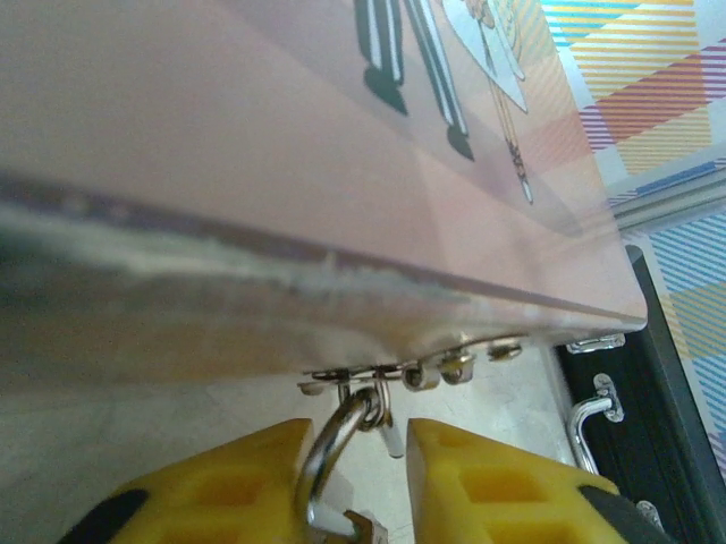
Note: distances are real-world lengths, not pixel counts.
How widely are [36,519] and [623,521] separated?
0.093m

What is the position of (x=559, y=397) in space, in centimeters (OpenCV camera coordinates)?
(15.2, 9.2, 33.0)

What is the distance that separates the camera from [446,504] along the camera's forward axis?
6.1 cm

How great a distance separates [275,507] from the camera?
0.059 metres

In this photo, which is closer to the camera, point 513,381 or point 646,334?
point 513,381

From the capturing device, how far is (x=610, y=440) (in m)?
0.331

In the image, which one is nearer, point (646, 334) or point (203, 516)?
point (203, 516)

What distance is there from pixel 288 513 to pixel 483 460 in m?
0.031

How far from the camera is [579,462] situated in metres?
0.315

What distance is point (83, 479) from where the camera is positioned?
84mm

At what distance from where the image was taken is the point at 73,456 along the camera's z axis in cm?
8.4

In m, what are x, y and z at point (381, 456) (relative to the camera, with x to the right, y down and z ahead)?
(0.009, 0.063, 0.153)

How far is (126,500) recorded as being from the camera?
60 mm

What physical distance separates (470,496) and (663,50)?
18.58 inches

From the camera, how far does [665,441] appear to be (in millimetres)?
309

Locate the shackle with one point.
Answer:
[330, 448]

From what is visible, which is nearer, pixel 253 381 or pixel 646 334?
pixel 253 381

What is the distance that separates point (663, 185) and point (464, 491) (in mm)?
677
